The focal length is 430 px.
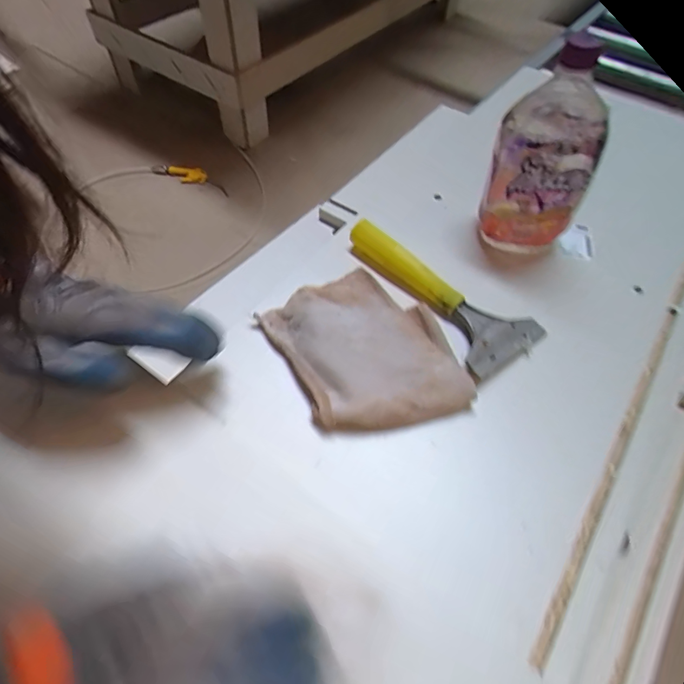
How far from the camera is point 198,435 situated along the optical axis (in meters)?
0.34

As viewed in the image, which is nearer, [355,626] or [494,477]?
[355,626]

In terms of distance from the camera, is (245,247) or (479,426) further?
(245,247)

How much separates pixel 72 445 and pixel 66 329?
10.3 cm

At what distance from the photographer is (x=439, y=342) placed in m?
0.40

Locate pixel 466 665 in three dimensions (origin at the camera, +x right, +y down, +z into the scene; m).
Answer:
(0.074, 0.192, 0.257)

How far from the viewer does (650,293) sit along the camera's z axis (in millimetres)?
453

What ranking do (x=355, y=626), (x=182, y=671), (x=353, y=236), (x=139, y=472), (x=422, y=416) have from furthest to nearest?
(x=353, y=236)
(x=422, y=416)
(x=139, y=472)
(x=355, y=626)
(x=182, y=671)

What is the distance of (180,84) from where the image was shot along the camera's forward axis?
142.1cm

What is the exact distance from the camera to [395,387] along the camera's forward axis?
365 millimetres

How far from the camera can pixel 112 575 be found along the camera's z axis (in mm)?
256

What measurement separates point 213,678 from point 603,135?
1.535 feet

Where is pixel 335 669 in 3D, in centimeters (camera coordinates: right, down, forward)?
(-0.3, 18.3, 24.3)

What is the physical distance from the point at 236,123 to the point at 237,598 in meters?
1.52

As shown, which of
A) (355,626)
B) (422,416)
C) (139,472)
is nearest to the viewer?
(355,626)

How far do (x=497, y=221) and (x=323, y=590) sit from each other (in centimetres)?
38.9

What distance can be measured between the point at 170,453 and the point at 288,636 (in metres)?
0.15

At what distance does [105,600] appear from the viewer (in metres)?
0.24

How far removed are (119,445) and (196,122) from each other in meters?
1.39

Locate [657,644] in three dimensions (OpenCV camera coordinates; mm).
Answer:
(273, 262, 376)

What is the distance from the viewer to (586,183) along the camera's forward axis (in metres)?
0.39

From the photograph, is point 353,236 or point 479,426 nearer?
point 479,426

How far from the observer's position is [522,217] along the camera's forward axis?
44.9cm
